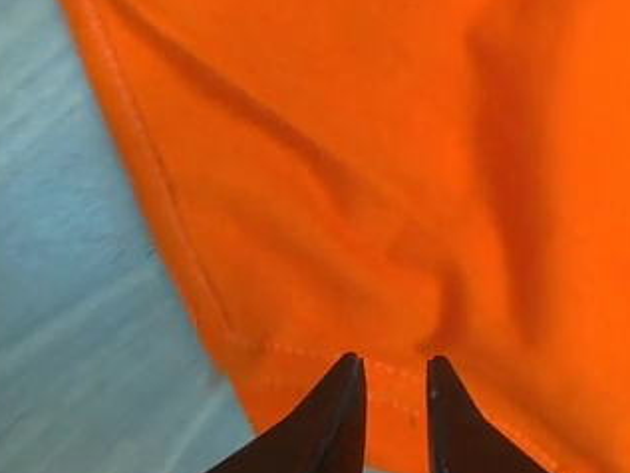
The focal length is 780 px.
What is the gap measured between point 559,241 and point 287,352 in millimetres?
74

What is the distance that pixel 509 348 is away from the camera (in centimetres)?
19.8

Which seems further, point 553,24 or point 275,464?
point 553,24

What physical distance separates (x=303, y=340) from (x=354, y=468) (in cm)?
8.0

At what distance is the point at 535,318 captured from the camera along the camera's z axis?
0.20 meters

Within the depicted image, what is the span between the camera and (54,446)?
0.666 feet

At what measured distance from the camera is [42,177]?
0.613ft

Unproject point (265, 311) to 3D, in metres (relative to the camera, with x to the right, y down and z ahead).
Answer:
(-0.012, 0.019, 0.195)

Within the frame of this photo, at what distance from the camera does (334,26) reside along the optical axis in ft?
0.60

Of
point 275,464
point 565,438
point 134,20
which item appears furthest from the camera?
point 565,438

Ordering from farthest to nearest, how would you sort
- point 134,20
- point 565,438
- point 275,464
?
point 565,438, point 134,20, point 275,464

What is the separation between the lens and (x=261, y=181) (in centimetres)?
18.8

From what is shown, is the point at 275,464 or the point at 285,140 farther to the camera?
the point at 285,140

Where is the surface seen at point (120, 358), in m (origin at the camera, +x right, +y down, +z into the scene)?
(-0.047, 0.030, 0.199)

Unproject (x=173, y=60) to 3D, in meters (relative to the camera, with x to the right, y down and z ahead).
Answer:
(-0.031, -0.039, 0.182)

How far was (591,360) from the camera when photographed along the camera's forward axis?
200 millimetres

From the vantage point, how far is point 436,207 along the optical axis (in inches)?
7.52

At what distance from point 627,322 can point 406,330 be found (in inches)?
2.38

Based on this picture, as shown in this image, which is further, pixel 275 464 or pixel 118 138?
pixel 118 138

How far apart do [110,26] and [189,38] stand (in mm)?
17

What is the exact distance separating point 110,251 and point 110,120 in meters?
0.03

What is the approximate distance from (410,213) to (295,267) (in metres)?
0.03

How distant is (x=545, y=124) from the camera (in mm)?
186
